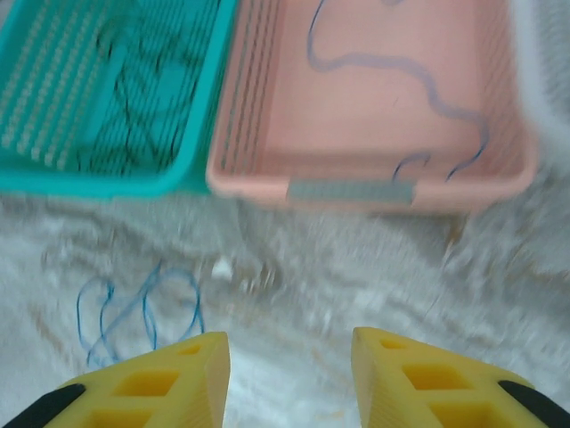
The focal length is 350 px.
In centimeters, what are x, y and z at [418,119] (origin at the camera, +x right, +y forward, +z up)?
(11.6, 30.6, 8.4)

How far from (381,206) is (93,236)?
0.991ft

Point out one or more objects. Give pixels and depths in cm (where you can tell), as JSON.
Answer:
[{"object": "looped blue cable", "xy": [146, 307]}, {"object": "tabletop", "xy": [355, 268], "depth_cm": 28.6}, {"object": "pink basket", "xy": [253, 108], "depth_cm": 31.8}]

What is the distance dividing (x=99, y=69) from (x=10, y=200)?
0.196m

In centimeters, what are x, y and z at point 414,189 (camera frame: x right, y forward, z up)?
(7.7, 20.9, 1.5)

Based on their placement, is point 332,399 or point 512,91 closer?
point 512,91

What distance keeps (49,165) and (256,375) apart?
0.318 metres

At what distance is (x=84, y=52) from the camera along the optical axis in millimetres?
412

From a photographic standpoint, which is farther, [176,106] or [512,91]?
[176,106]

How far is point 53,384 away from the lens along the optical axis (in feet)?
1.093

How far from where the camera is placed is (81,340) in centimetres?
33.9

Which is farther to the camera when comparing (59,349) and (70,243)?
(70,243)

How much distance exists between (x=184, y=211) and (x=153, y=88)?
16.6cm

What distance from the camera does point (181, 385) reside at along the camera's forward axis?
0.064 m

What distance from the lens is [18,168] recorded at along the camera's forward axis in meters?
0.354

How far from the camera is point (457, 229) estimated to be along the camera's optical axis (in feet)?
0.896

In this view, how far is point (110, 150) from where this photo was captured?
39.9 centimetres

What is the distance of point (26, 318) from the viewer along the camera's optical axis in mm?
366
